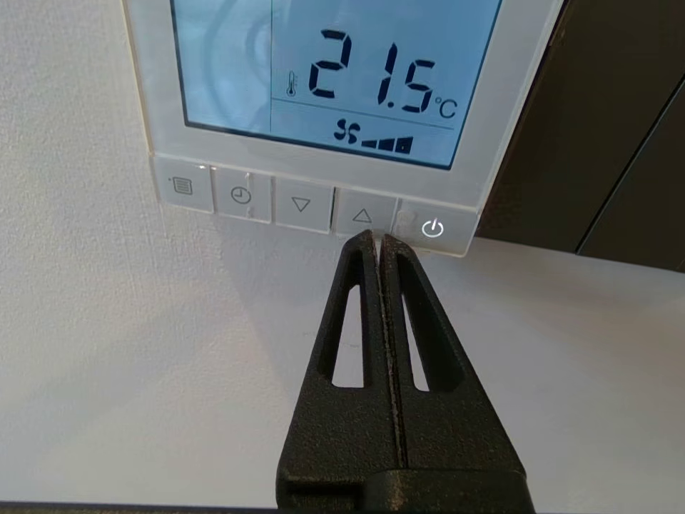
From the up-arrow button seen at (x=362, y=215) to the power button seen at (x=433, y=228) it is 2 centimeters.
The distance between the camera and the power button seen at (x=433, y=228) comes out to 12 centimeters.
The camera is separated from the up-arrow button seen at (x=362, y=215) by 12 centimeters.
